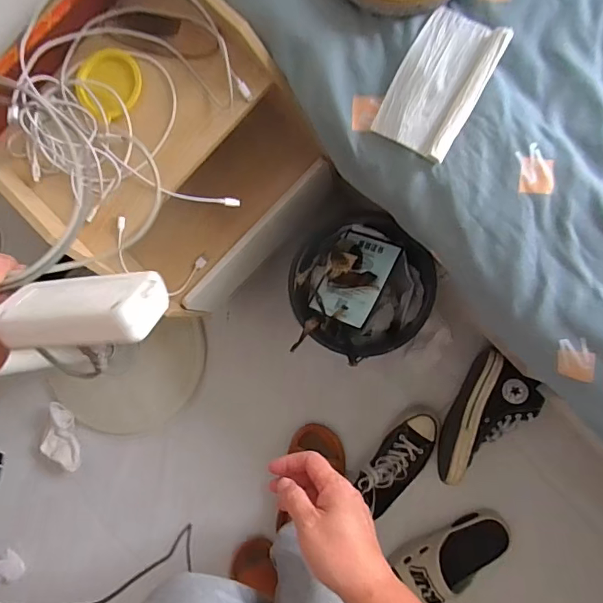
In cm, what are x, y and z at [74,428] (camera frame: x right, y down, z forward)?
(-50.6, 28.2, 103.8)

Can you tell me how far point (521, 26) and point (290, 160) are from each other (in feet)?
1.202

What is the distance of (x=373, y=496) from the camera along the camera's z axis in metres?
0.885

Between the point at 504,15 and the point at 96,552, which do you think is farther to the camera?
the point at 96,552

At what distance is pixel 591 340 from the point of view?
541 mm

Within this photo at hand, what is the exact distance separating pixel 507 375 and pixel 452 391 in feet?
0.393

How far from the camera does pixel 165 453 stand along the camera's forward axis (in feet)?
3.484

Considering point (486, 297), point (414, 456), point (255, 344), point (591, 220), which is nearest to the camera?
point (591, 220)

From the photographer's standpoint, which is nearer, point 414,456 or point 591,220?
point 591,220

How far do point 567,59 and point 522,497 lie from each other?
92.7 cm

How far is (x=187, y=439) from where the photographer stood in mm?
1062

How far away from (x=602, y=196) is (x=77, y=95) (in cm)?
66.6

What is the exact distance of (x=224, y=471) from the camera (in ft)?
3.473

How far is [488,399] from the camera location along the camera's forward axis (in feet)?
2.964

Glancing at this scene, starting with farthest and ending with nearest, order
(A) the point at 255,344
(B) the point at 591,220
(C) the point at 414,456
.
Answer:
(A) the point at 255,344 → (C) the point at 414,456 → (B) the point at 591,220

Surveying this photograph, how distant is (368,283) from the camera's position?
0.773 metres

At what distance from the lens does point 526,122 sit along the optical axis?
54.7cm

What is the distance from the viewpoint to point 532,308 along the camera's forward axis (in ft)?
1.830

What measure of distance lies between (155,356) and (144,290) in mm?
748

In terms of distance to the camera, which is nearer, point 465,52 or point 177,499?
point 465,52

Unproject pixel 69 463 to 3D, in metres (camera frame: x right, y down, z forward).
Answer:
(-0.525, 0.365, 1.051)

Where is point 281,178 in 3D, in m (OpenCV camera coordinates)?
(-0.034, -0.202, 0.785)

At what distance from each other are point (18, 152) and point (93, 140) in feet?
0.431
